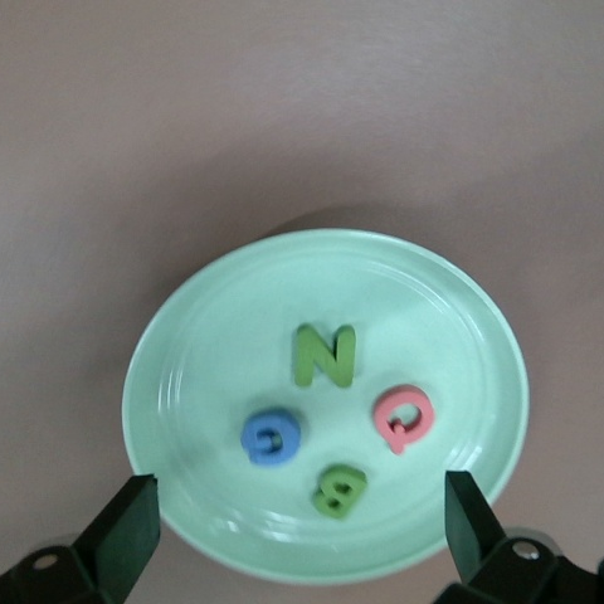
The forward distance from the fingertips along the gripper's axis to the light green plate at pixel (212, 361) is 9cm.
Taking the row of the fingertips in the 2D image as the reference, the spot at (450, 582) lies below it.
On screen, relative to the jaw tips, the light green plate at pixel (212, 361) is higher.
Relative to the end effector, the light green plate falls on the left.
